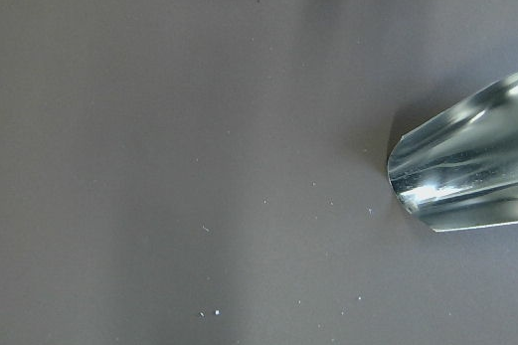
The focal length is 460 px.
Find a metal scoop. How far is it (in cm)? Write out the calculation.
Pixel: (492, 155)
Edge pixels: (475, 93), (492, 225)
Span in the image = sqrt((492 - 475)^2 + (225 - 93)^2) = 133 px
True span ≈ 8.9 cm
Distance from the camera = focal length * true span / span in the image = 460 * 8.9 / 133 = 30.8 cm
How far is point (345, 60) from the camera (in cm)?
32.8
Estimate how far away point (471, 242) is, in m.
0.325
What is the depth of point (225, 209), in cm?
33.0
